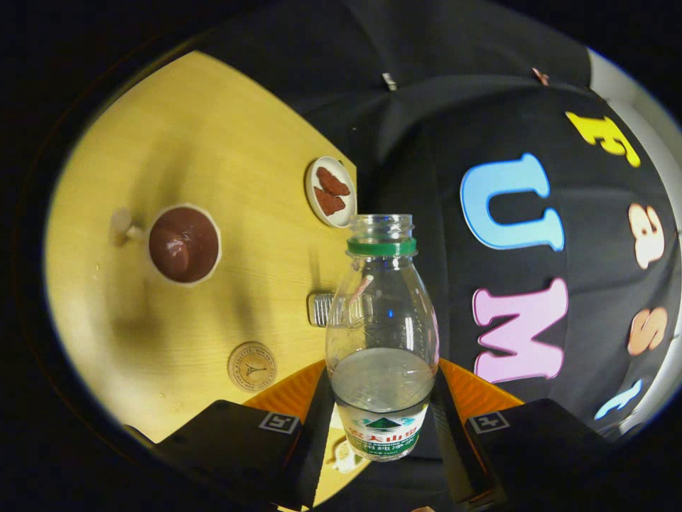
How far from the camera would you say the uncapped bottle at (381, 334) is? roughly 0.095 metres
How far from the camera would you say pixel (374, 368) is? roughly 0.095 metres
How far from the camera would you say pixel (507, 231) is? roughly 0.494 metres
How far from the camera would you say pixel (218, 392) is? roughly 0.226 metres
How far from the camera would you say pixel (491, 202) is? roughly 0.525 metres
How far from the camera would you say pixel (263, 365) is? roughly 0.307 metres
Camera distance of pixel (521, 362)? roughly 0.416 metres
